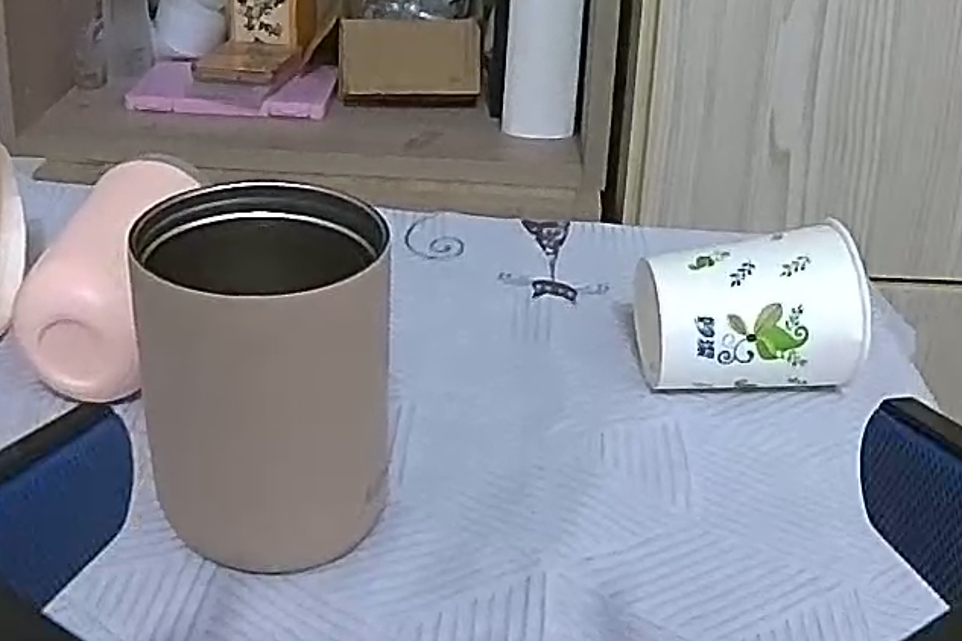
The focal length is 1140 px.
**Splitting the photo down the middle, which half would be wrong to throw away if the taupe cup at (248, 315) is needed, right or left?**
Left.

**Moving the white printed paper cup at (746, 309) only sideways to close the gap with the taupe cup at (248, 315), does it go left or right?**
Left.

